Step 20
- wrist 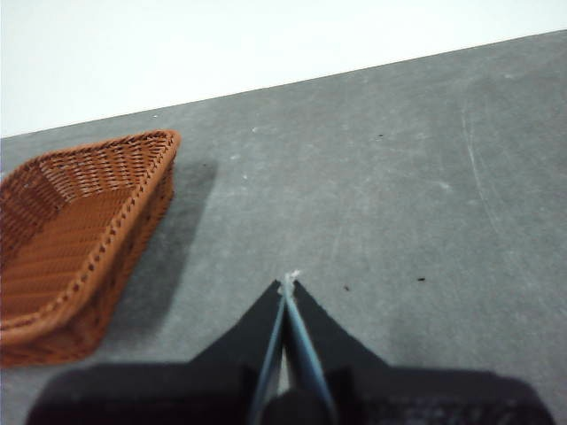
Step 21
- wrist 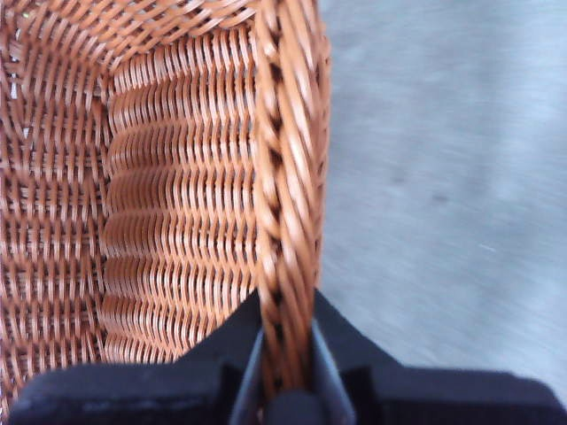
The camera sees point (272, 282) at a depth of 0.097 m.
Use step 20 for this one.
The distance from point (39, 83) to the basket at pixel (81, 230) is 0.479 m.
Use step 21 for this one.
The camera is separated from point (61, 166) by 0.221 m.
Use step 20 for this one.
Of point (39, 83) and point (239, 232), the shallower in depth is point (239, 232).
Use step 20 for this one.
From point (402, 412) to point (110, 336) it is 0.289 m.
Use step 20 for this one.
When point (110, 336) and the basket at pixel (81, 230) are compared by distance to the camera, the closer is point (110, 336).
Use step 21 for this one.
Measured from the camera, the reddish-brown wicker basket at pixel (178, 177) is 0.209 m away.
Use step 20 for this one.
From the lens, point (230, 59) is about 0.698 m away.
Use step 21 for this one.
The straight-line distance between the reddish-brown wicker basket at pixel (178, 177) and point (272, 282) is 0.129 m.
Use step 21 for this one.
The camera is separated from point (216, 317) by 0.187 m.
